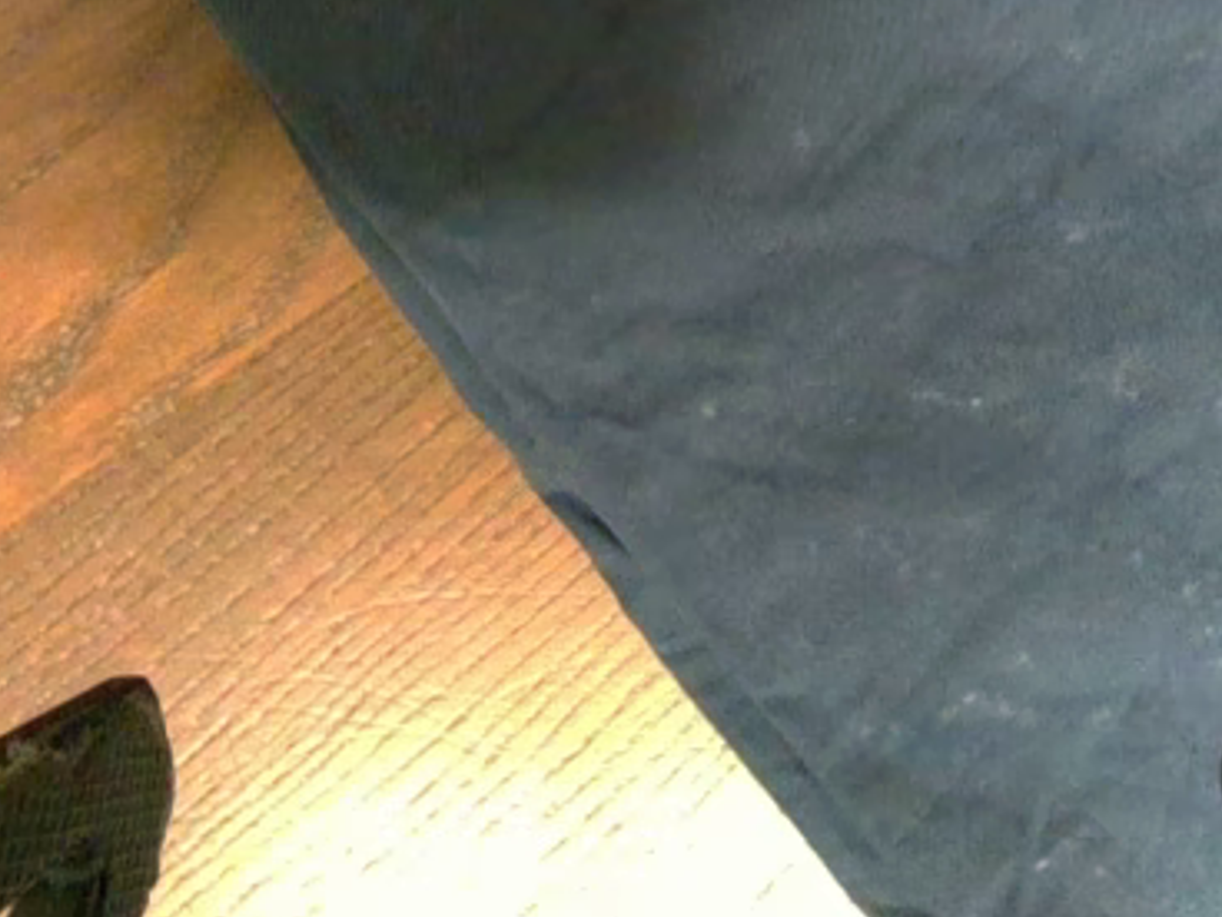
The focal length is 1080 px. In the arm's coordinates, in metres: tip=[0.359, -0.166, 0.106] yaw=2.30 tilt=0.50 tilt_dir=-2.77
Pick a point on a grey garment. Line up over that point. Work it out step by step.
Grey garment: pixel (1041, 184)
Spot straight below the gripper: (578, 574)
Error right in the image ≈ 0.088 m
Error up in the image ≈ 0.076 m
Image right, in the arm's axes = (cos(yaw), sin(yaw)) = (cos(2.30), sin(2.30)) = (-0.666, 0.746)
Image up, in the arm's axes = (-sin(yaw), cos(yaw)) = (-0.746, -0.666)
Move = error right × image right + error up × image up = 0.088 × (-0.666, 0.746) + 0.076 × (-0.746, -0.666) = (-0.115, 0.015) m
New position = tip + move = (0.359, -0.166) + (-0.115, 0.015) = (0.244, -0.151) m
Distance to move = √((-0.115)² + 0.015²) = 0.116 m
Lined up already (within 0.02 m)? 0.116 ≥ 0.02, so no
